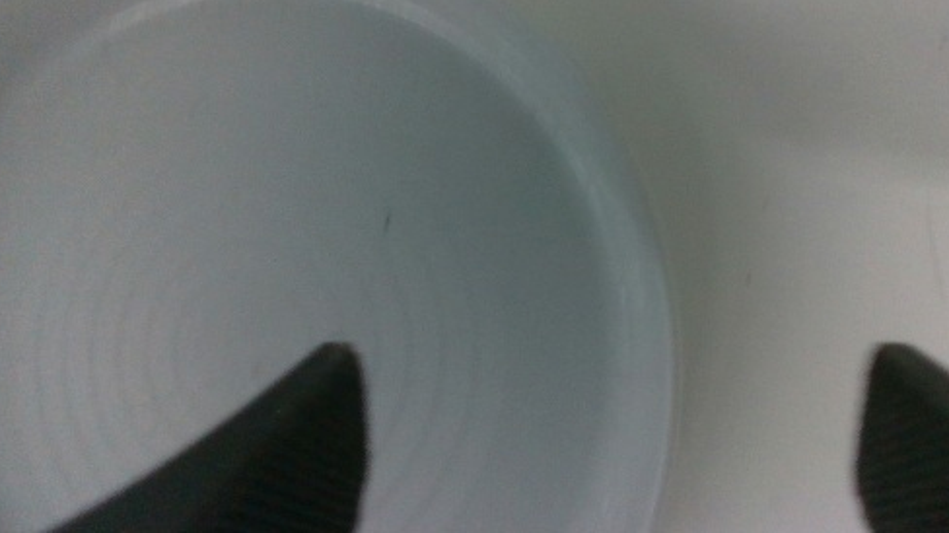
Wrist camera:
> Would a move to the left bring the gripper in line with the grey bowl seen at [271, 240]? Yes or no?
yes
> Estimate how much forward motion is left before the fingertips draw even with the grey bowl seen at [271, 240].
6.9 centimetres
